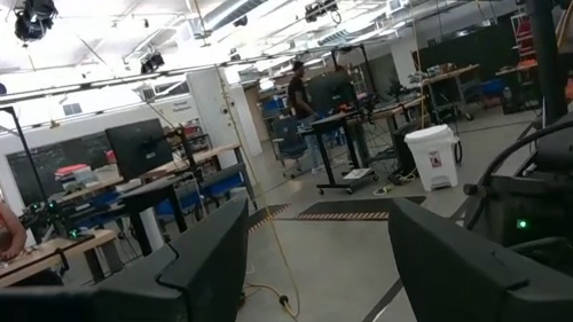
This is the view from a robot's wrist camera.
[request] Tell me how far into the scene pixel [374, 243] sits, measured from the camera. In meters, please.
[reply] 3.059 meters
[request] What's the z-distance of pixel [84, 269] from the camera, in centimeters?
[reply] 282.8 centimeters
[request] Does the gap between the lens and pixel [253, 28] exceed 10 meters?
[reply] nope
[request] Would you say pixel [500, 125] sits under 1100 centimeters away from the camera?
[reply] yep
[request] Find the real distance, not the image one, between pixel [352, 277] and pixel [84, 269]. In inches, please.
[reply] 79.1 inches
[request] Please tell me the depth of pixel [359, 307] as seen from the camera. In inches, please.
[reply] 88.9 inches
